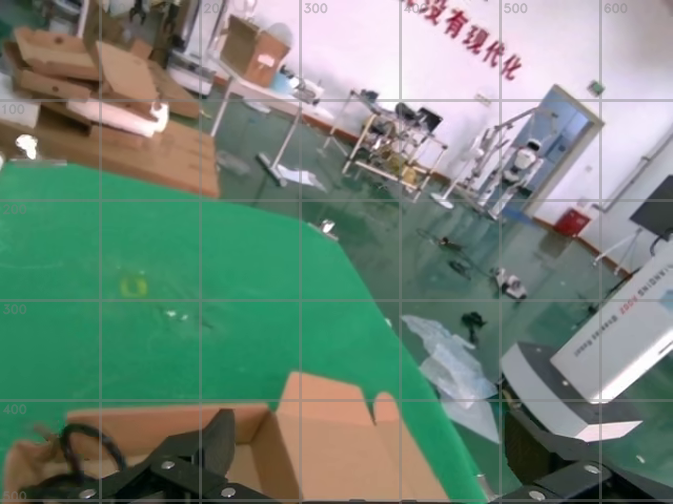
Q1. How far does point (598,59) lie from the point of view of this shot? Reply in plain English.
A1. About 5.17 m.

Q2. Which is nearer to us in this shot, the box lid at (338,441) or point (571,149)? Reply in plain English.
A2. Should be the box lid at (338,441).

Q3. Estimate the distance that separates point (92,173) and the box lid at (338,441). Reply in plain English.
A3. ~0.59 m

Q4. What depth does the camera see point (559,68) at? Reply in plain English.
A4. 5.14 m from the camera.

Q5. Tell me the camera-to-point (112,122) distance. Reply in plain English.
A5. 1.56 m.

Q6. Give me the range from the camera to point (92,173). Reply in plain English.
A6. Around 0.69 m.

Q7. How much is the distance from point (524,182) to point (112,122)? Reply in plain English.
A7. I'd say 5.22 m.

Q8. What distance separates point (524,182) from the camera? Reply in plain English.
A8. Approximately 5.52 m.

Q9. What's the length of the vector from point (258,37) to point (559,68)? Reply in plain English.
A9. roughly 4.39 m

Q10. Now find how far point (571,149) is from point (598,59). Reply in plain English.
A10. ~1.17 m

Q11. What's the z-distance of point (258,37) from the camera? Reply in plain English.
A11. The camera is 2.40 m from point (258,37).

